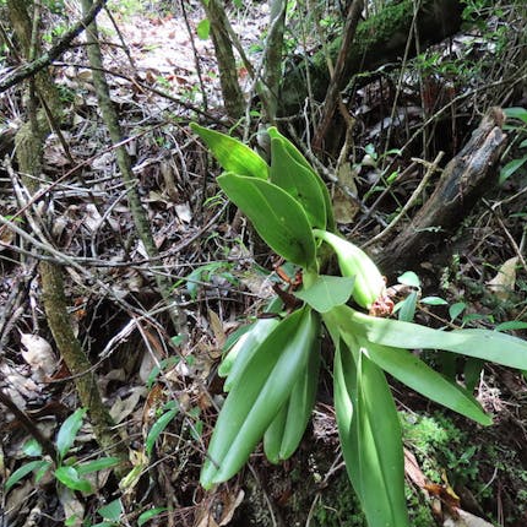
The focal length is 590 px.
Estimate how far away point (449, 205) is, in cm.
88.5
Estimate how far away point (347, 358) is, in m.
0.752
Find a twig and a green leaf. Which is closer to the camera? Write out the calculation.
Twig: at (411, 199), depth ~ 94.7 cm
Green leaf: at (457, 343), depth ~ 61.1 cm
Depths: 61.1 < 94.7
Closer to the camera: green leaf
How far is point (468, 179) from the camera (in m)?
0.862
